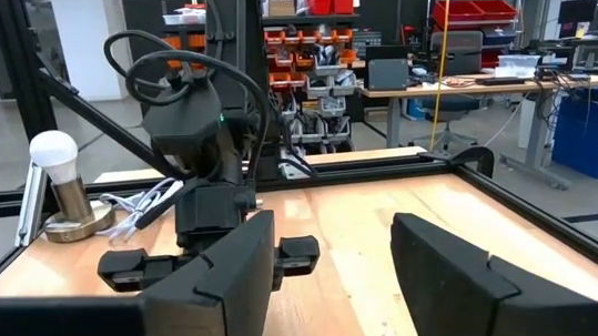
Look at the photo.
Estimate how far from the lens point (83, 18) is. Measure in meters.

Roughly 4.59 m from the viewpoint.

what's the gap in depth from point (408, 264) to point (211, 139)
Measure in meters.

Approximately 0.20 m.

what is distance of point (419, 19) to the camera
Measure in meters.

I'd say 4.85 m.

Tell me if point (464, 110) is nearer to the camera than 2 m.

no

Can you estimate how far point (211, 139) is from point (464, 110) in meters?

3.26 m

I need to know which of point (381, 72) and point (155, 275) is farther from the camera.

Point (381, 72) is further away.

